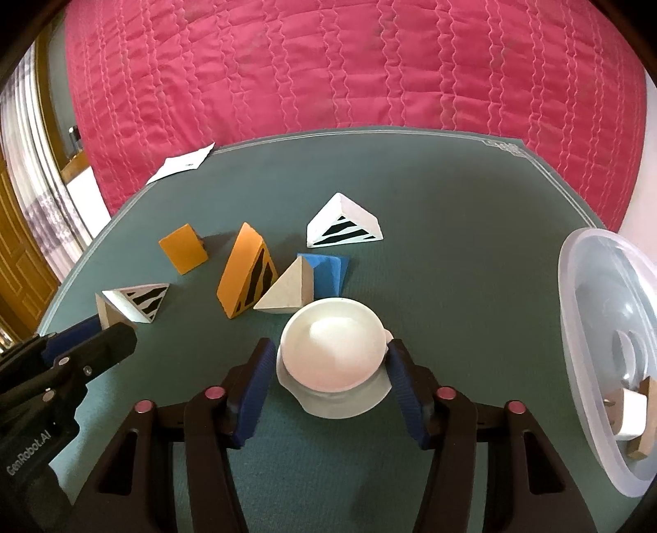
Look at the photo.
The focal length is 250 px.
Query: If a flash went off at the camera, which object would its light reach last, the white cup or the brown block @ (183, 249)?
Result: The brown block.
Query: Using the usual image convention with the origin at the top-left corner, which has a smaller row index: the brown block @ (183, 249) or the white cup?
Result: The brown block.
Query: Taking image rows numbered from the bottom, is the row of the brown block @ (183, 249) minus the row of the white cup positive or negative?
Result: Positive.
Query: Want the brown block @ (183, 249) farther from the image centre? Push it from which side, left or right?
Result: Right.
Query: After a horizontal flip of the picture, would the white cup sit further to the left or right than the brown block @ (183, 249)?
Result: Left.
